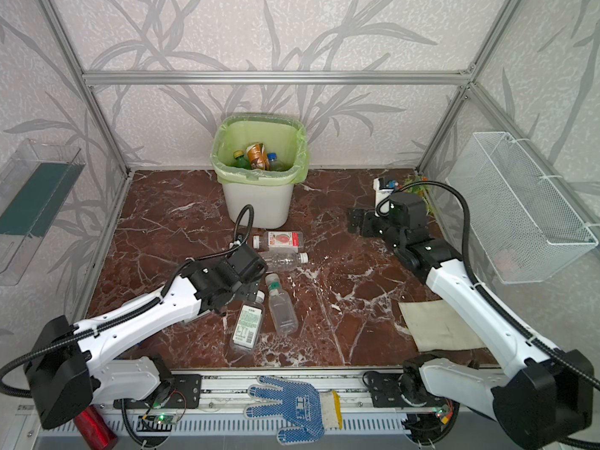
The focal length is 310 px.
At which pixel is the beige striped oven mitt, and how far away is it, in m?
(425, 322), 0.856 m
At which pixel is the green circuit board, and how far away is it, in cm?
(154, 418), 71.8 cm
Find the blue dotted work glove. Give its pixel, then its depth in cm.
(316, 412), 71.8 cm
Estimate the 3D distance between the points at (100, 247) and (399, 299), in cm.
97.2
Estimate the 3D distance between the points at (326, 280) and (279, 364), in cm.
27.3
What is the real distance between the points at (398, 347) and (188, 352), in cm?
55.1
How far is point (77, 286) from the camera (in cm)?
97.2
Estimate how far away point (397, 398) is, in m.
0.738
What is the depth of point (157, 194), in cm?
116.5
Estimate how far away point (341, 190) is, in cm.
117.6
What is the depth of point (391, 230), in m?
0.664
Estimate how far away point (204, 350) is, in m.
0.817
